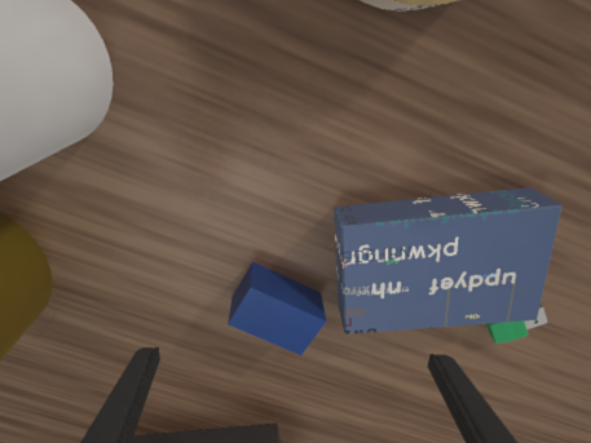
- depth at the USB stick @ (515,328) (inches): 9
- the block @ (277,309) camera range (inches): 8
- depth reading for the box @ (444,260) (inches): 8
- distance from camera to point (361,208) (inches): 8
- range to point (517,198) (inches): 8
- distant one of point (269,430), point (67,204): point (269,430)
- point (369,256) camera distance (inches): 7
